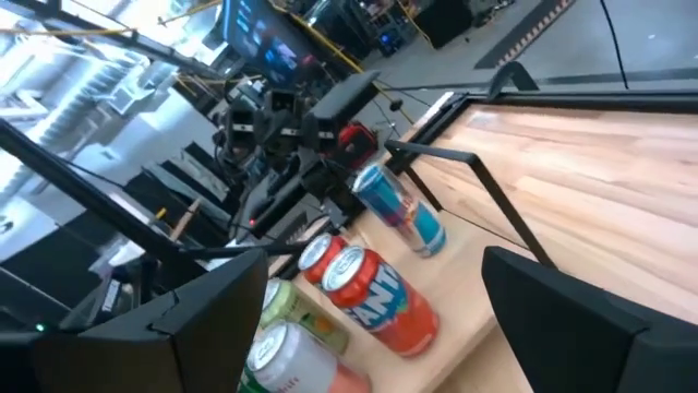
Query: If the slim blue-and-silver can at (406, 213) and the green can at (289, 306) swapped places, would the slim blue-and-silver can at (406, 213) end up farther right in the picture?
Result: no
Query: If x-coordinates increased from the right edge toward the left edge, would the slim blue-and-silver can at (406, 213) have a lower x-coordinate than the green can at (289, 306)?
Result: yes
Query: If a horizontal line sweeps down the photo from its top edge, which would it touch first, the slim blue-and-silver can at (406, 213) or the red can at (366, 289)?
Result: the slim blue-and-silver can
